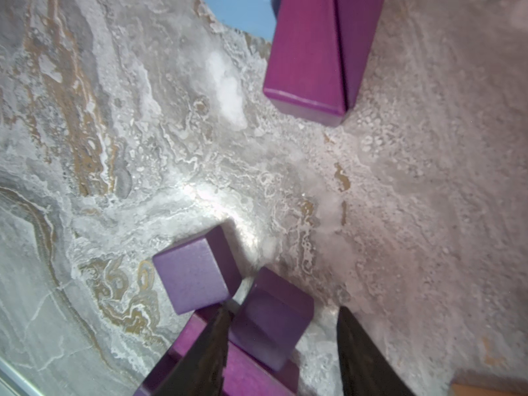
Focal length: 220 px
Q1. How wide is the small cube at x=196, y=267, for grasping purposes?
(a) 2.8in
(b) 1.3in
A1. b

Q2. Please tell me whether the light blue block or the small cube at x=196, y=267 is farther from the camera.
(a) the light blue block
(b) the small cube
A2. b

